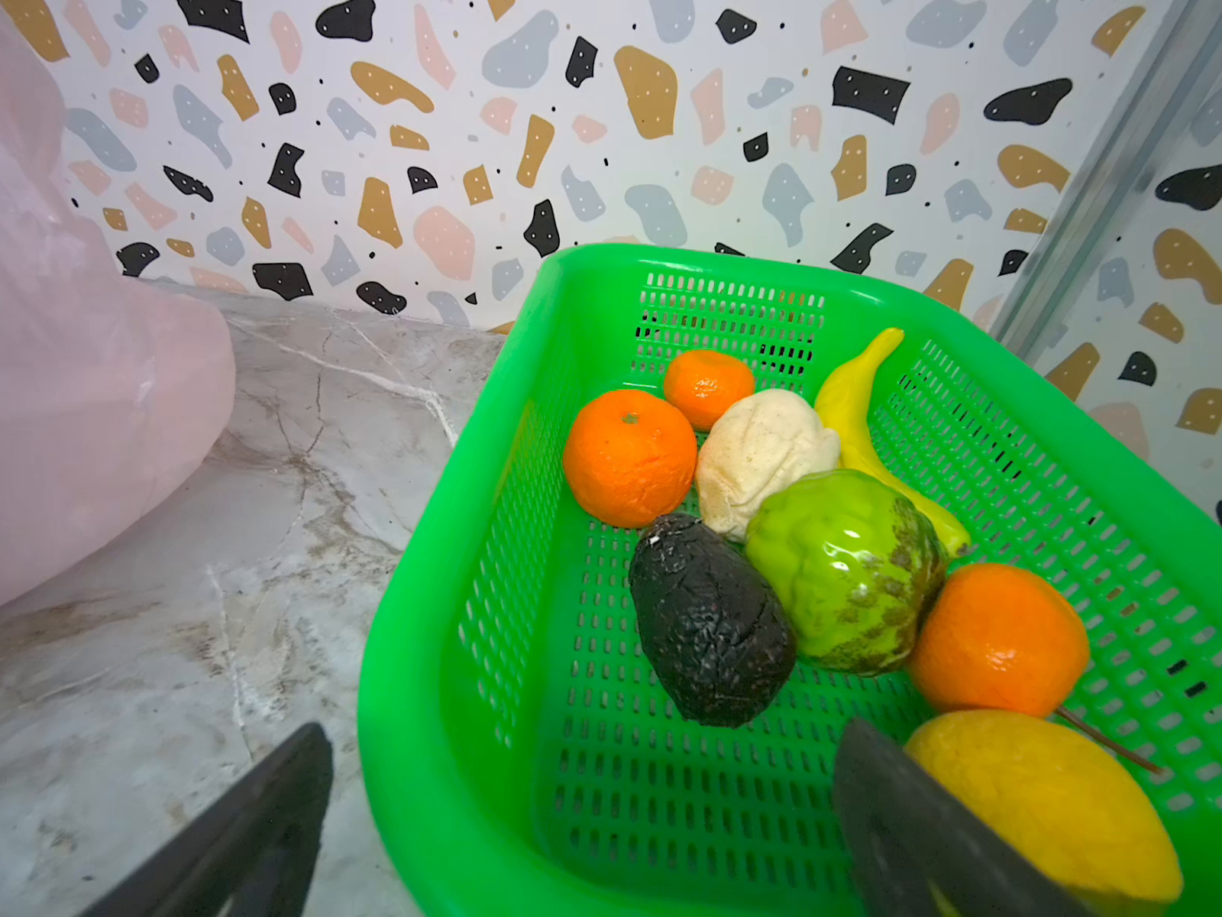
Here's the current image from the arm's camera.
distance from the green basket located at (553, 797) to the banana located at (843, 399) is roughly 0.289 m
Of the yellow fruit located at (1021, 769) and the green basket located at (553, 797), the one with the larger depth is the green basket.
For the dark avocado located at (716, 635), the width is 0.051 m.
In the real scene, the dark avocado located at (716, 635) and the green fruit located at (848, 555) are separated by 0.059 m, point to point.
